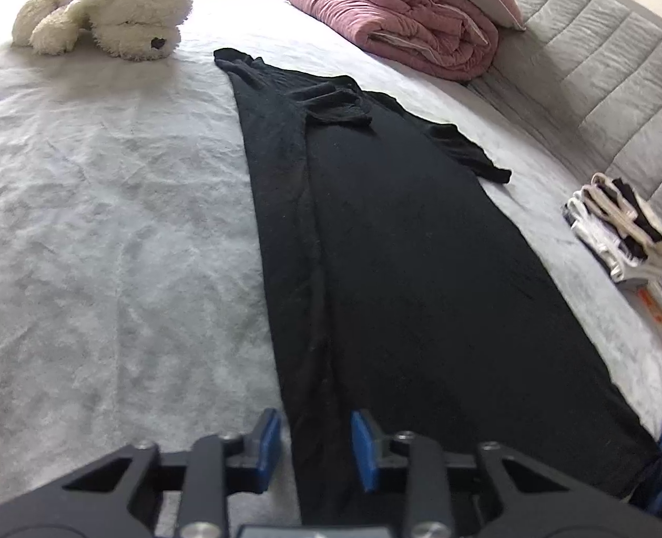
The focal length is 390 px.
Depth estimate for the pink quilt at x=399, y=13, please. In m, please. 0.919 m
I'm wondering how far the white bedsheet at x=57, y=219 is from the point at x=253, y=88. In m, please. 0.285 m
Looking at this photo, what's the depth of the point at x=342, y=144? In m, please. 0.382 m
